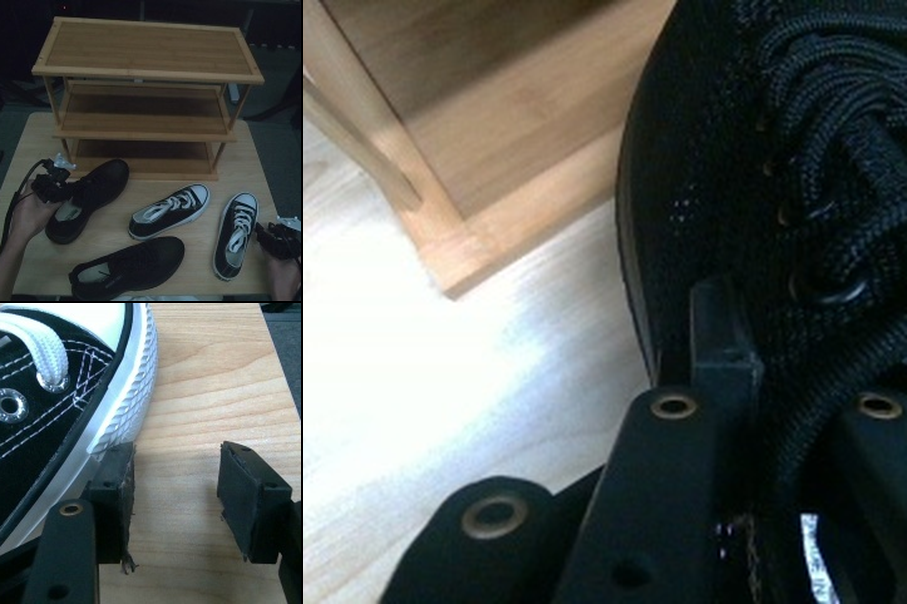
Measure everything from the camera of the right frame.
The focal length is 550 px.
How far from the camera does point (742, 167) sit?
0.348 feet

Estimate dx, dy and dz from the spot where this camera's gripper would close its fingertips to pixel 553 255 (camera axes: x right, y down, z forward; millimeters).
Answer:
(-47, -26, 107)

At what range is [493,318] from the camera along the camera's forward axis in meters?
0.214

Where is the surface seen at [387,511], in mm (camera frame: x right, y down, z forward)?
(-73, 72, 199)

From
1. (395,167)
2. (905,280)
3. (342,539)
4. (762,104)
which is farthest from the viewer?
(395,167)

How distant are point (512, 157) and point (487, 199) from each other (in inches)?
0.83

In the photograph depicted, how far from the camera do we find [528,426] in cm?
19.9

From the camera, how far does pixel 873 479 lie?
0.191 feet

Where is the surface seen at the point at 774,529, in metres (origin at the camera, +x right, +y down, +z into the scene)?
(0.024, 0.032, 0.074)

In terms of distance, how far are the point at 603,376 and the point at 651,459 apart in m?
0.136

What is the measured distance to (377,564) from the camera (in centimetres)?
19.4

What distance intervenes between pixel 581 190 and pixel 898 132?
137 mm

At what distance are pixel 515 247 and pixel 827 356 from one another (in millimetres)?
154

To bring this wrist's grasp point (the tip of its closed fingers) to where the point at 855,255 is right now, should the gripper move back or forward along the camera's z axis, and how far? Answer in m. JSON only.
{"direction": "back", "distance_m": 0.030}

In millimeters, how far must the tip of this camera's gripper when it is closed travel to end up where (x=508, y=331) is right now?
119

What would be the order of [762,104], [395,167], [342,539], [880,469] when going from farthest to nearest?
[395,167] > [342,539] > [762,104] > [880,469]

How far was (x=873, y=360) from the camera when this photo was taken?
7.4 centimetres

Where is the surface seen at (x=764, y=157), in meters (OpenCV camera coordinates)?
(0.030, -0.027, 0.100)

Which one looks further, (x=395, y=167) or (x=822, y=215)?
(x=395, y=167)

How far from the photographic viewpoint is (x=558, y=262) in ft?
0.710

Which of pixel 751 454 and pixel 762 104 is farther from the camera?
pixel 762 104

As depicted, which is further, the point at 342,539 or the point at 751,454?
the point at 342,539

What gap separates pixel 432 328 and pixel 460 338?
12 mm

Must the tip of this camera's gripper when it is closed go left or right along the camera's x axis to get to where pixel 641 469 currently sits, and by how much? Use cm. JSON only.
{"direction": "left", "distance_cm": 2.4}

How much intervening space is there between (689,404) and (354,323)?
0.181 m

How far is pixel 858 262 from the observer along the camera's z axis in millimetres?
81

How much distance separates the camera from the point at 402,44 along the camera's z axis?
10.09 inches
